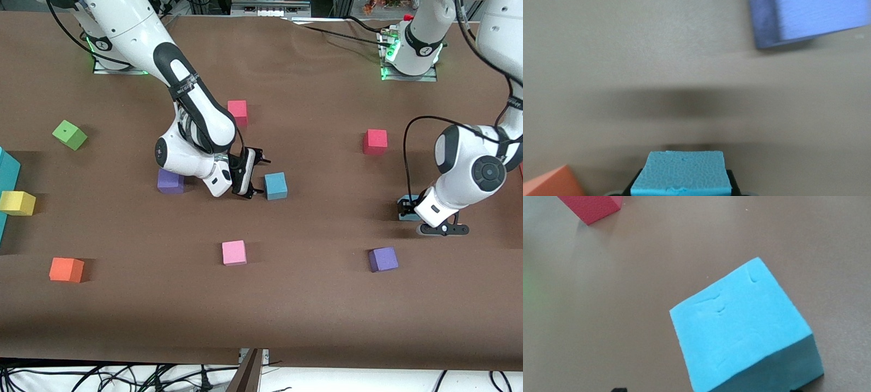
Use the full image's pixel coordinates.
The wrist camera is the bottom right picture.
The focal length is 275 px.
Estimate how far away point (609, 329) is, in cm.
26.0
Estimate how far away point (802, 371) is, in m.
0.153
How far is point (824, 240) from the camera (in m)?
0.228
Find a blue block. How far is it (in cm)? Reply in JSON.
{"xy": [744, 337], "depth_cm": 13.5}
